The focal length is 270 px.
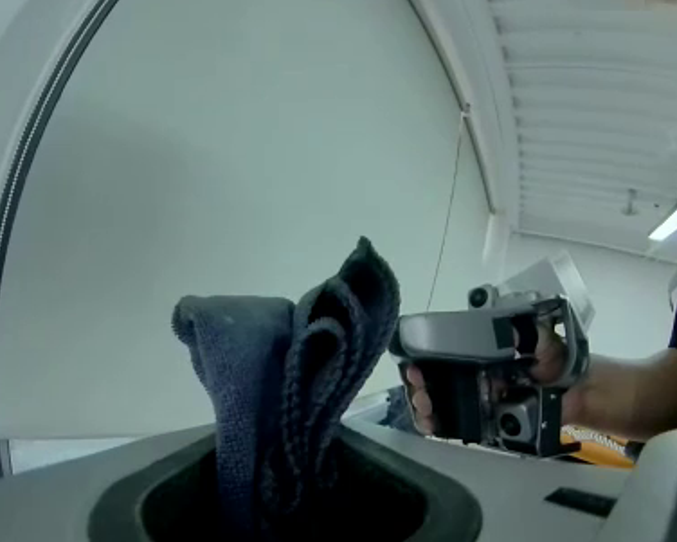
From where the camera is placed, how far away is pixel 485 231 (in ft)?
9.903

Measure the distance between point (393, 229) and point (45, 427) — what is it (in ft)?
3.920

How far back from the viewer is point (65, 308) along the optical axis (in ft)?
0.937

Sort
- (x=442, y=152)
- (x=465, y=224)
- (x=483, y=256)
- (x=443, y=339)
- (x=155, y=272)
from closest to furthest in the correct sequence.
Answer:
1. (x=443, y=339)
2. (x=155, y=272)
3. (x=442, y=152)
4. (x=465, y=224)
5. (x=483, y=256)

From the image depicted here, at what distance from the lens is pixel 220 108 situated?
1.533 feet

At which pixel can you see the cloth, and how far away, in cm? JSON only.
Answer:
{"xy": [285, 370], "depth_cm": 8.3}

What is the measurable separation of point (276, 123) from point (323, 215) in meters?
0.273

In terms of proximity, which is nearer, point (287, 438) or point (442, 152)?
point (287, 438)

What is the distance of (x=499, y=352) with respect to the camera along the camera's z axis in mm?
142

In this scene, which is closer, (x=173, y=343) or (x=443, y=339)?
(x=443, y=339)

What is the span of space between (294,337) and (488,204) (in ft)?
11.697

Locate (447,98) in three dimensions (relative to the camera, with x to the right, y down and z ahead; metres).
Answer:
(0.738, -1.106, 1.612)

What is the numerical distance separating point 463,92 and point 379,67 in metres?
1.124

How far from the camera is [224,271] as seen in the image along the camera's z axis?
52.3 centimetres

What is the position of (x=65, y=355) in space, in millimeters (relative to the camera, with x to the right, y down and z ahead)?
(-426, 134, 285)

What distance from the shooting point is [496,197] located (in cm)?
302.6

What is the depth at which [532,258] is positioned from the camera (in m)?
3.500

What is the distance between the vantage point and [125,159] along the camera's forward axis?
33.9cm
